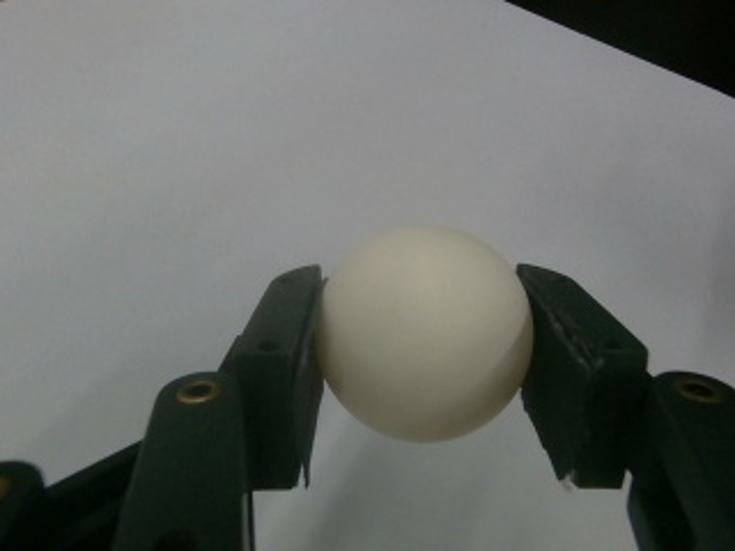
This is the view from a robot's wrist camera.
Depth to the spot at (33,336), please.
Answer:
about 159 mm
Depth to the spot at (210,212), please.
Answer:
about 203 mm
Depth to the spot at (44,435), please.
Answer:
about 142 mm
